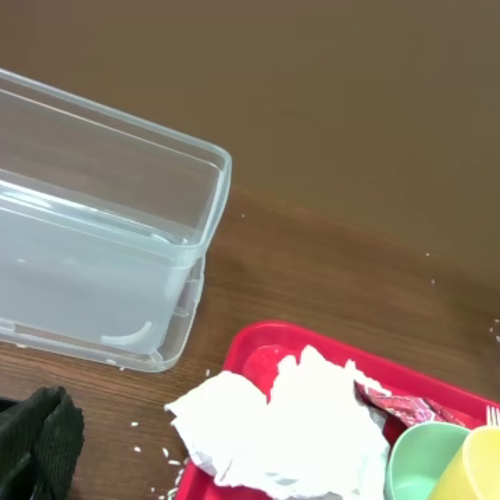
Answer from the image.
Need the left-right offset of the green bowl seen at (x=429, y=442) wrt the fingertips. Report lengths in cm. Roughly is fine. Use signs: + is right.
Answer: 9
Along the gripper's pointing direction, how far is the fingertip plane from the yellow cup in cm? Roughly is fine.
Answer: 11
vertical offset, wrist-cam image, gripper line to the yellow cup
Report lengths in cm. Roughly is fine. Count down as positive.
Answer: 16
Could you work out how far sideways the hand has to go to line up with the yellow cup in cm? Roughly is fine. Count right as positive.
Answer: 11
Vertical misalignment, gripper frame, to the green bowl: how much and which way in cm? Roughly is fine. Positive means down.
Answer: 17
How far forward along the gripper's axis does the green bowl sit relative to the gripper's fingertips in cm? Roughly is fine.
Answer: 14
